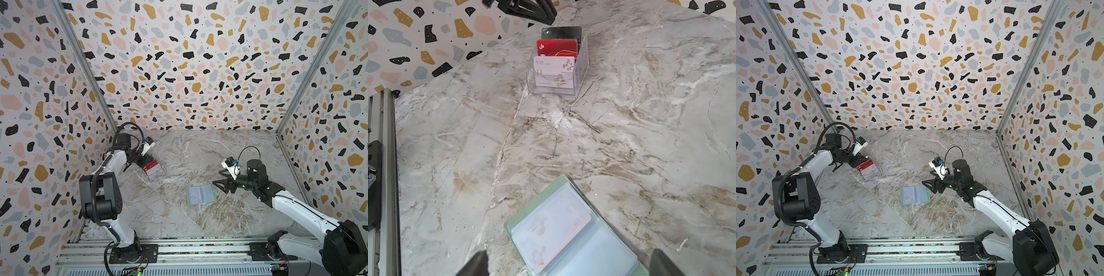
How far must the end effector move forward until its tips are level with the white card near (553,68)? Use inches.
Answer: Approx. 14.7 inches
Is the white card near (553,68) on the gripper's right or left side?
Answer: Left
